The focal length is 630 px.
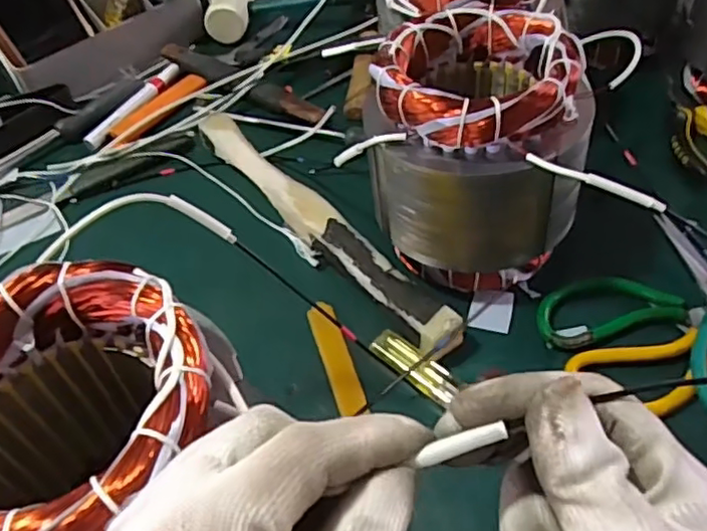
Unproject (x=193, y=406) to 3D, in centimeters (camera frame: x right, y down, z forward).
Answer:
(-6.3, 5.5, 24.7)

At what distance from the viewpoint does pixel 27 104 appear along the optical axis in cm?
65.1

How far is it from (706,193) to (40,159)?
2.003 ft

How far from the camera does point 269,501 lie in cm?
17.4

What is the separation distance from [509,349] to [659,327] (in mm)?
104

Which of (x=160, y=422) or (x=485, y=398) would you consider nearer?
(x=485, y=398)

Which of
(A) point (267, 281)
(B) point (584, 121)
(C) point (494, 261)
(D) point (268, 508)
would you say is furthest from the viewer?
(A) point (267, 281)

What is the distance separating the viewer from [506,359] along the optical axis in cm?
44.4

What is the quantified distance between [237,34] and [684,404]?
586 mm

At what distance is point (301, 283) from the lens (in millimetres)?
503

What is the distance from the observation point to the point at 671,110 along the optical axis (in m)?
0.58

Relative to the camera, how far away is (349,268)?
47.6 centimetres

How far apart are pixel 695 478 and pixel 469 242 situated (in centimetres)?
26.3

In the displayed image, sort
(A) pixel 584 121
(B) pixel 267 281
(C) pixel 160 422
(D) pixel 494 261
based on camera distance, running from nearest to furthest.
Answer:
1. (C) pixel 160 422
2. (A) pixel 584 121
3. (D) pixel 494 261
4. (B) pixel 267 281

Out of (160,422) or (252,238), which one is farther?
(252,238)

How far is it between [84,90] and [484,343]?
51.9 centimetres

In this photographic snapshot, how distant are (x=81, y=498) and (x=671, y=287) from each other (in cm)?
40.7

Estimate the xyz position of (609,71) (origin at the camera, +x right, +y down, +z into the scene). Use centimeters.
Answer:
(26.4, -19.9, 65.4)

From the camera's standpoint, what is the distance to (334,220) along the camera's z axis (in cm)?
49.8

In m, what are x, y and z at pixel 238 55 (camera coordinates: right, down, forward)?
(-0.127, -0.232, 0.702)

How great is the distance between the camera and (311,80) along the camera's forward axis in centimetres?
67.7

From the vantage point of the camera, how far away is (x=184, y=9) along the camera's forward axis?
719mm

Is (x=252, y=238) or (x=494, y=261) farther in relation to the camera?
(x=252, y=238)
